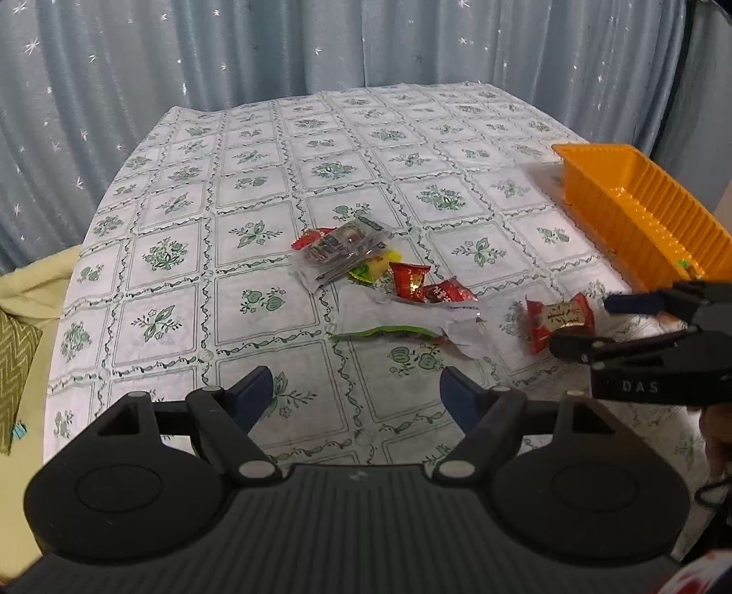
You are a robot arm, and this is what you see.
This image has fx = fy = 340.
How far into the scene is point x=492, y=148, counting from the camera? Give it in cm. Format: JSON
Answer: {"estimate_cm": 44.4}
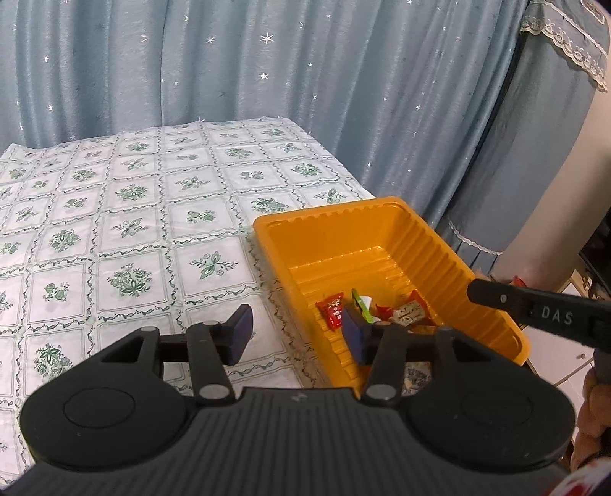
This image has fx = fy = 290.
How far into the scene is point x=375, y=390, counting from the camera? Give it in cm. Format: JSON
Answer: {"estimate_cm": 6.0}
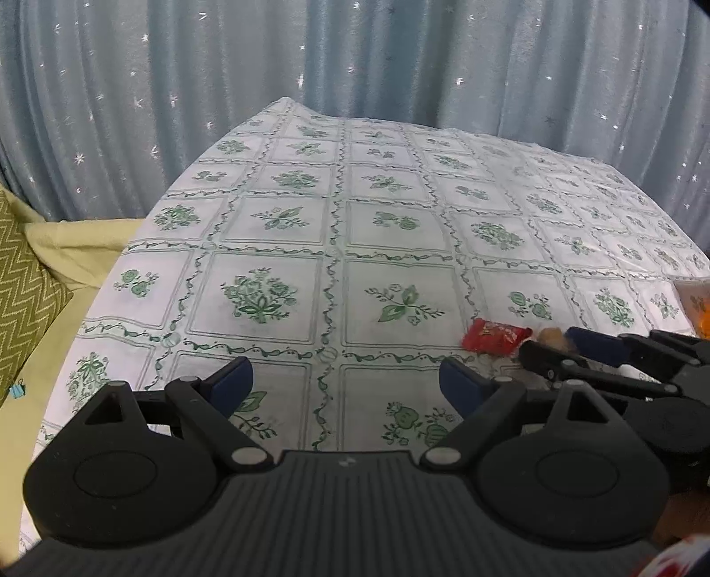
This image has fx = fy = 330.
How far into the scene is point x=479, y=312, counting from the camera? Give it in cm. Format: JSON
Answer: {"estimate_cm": 22.0}
